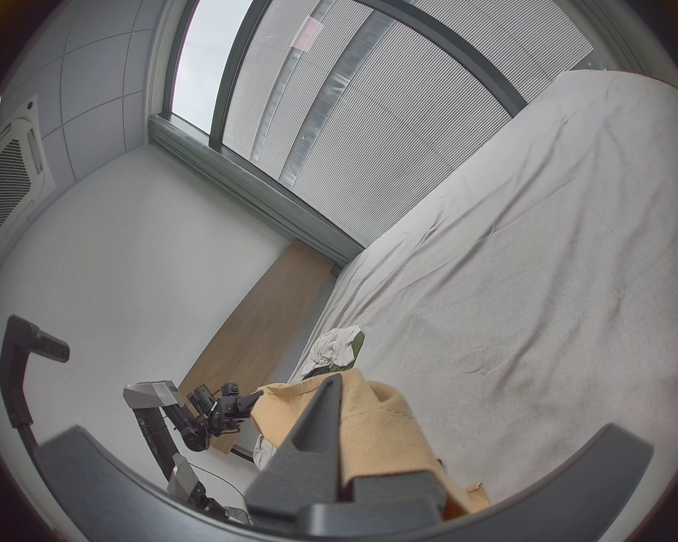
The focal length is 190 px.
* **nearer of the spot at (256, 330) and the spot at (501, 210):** The spot at (501, 210).
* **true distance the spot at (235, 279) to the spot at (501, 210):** 1.42 m.
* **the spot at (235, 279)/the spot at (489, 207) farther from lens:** The spot at (235, 279).
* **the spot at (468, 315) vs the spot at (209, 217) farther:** The spot at (209, 217).
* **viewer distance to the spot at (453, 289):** 0.40 m.
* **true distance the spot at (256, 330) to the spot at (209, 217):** 0.98 m.
